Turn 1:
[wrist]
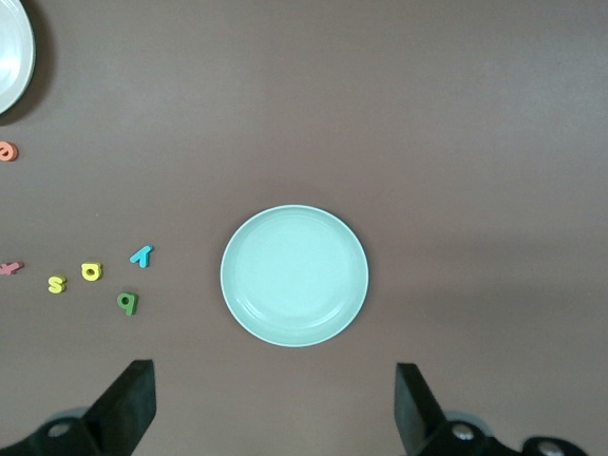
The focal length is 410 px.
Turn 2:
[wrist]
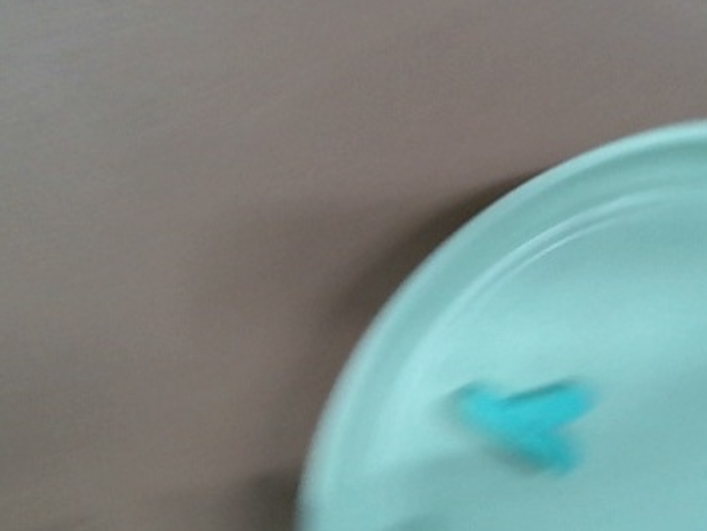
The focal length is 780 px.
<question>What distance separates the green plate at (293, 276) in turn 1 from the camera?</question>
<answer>56.7 cm.</answer>
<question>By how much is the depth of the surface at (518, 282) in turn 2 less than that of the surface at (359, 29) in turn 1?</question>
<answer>32.2 cm.</answer>
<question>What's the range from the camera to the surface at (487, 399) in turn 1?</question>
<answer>59.8 cm.</answer>
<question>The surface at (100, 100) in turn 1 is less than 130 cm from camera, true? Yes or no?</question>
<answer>Yes.</answer>
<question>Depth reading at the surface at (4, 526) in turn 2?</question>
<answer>20.1 cm.</answer>
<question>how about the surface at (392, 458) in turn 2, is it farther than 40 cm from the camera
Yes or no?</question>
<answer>No.</answer>
